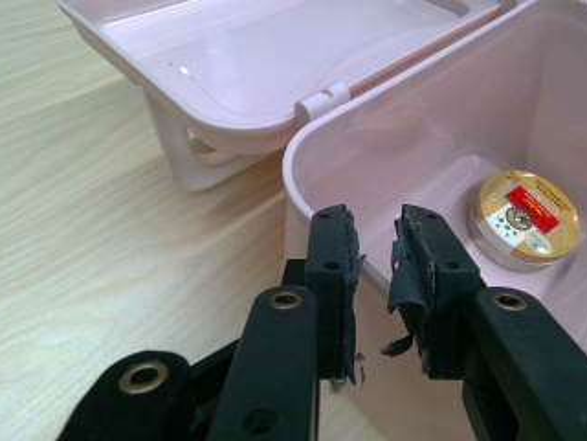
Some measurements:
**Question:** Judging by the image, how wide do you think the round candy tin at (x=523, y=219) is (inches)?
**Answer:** The round candy tin at (x=523, y=219): about 2.6 inches.

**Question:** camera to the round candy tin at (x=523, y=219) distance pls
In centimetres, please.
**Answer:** It's 25.9 centimetres away.

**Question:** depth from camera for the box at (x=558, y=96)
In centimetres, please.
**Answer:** It's about 25.2 centimetres away.

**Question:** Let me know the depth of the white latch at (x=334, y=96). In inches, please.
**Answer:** Its depth is about 5.5 inches.

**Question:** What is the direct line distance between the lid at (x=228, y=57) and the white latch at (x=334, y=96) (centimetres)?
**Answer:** approx 9.3 centimetres

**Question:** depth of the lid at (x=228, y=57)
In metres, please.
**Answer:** Looks like 0.204 metres.

